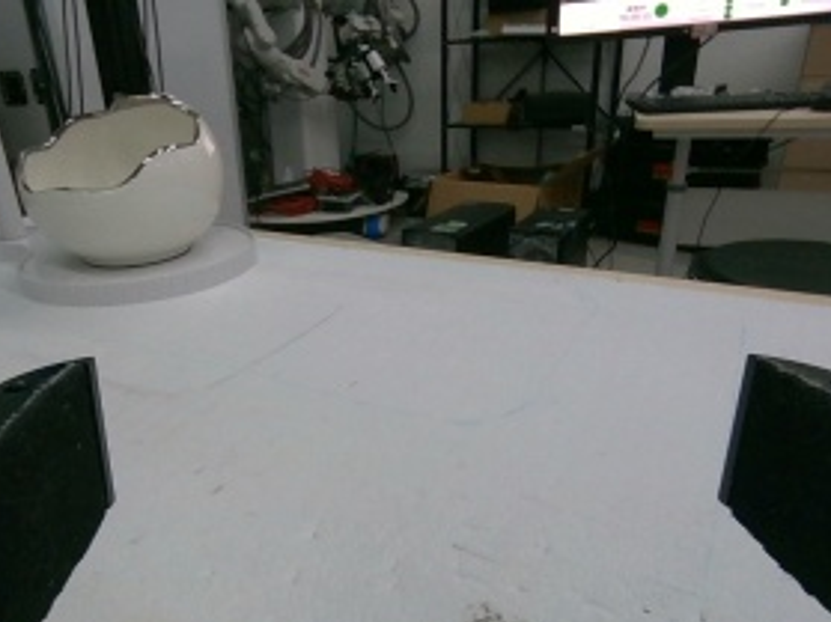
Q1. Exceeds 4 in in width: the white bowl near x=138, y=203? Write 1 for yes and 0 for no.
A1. 1

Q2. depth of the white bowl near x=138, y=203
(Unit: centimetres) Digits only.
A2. 39.7

